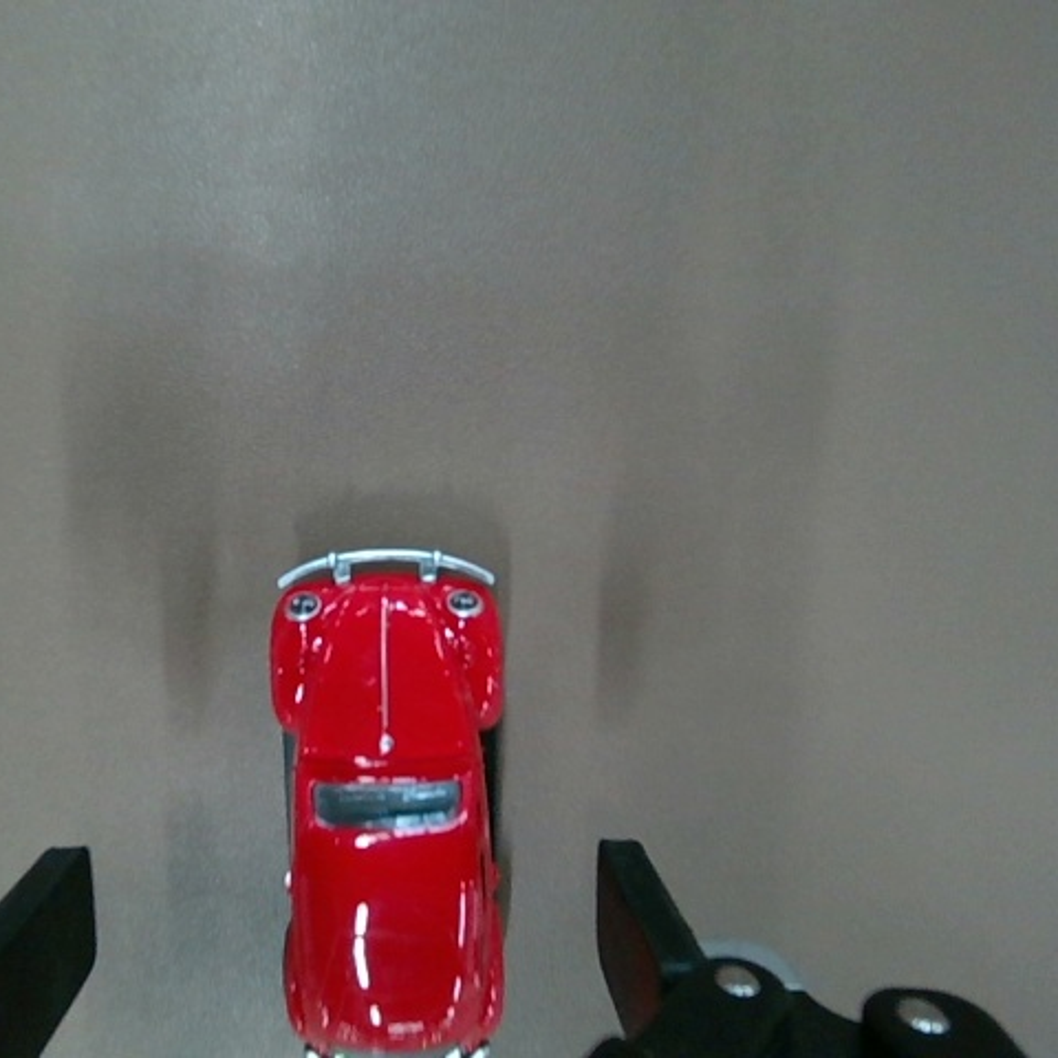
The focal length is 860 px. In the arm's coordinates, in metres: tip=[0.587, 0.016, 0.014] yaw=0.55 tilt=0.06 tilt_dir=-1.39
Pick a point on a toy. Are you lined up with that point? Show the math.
Toy: pixel (384, 794)
Spot straight below the gripper: (349, 861)
Error right in the picture ≈ 0.007 m
Error up in the picture ≈ 0.018 m
Picture right, in the arm's axes = (cos(yaw), sin(yaw)) = (cos(0.55), sin(0.55)) = (0.853, 0.523)
Picture up, in the arm's axes = (-sin(yaw), cos(yaw)) = (-0.523, 0.853)
Move = error right · picture right + error up · picture up = 0.007 · (0.853, 0.523) + 0.018 · (-0.523, 0.853) = (-0.003, 0.019) m
Target = tip + move = (0.587, 0.016) + (-0.003, 0.019) = (0.584, 0.035) m
Distance to move = √((-0.003)² + 0.019²) = 0.019 m
Lined up (within 0.02 m)? 0.019 < 0.02, so yes
